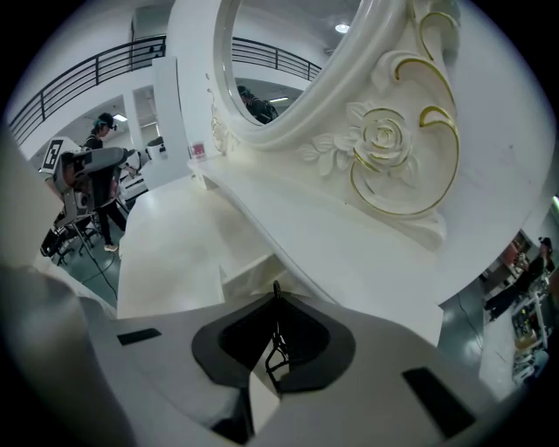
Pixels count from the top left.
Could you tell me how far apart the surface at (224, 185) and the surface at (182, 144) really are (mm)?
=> 1515
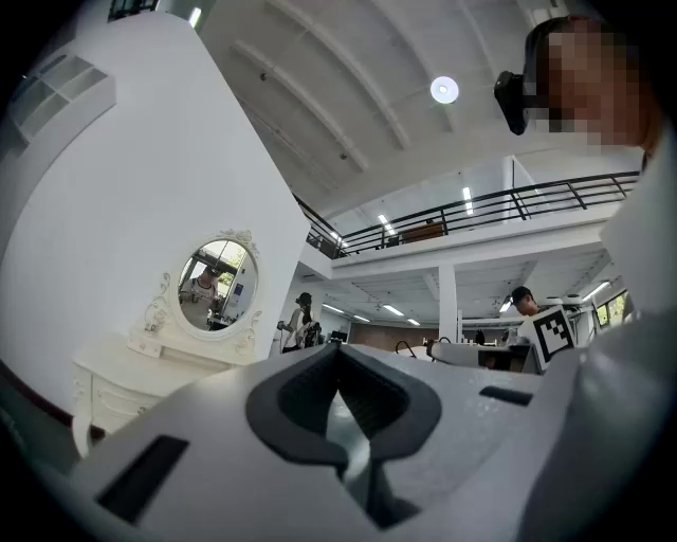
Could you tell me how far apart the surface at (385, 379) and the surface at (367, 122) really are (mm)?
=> 5227
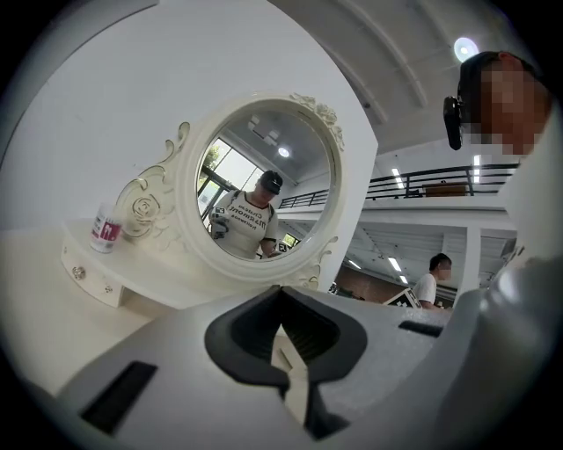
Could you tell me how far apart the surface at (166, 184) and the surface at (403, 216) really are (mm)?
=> 3180
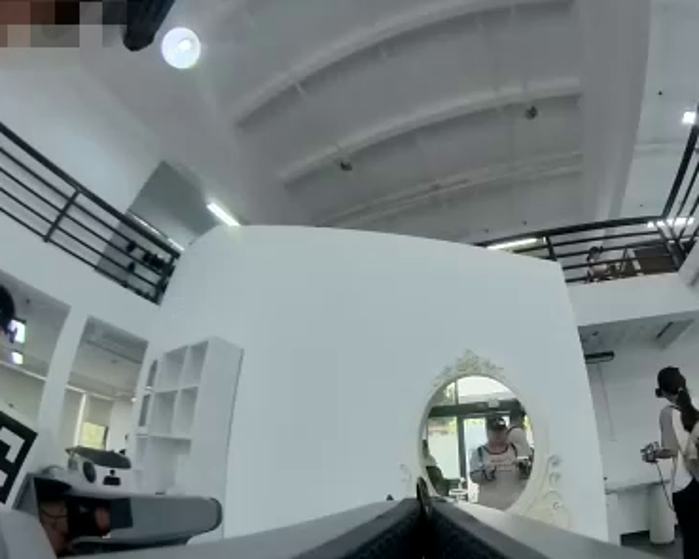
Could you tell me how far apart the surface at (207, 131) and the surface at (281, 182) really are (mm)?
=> 1702
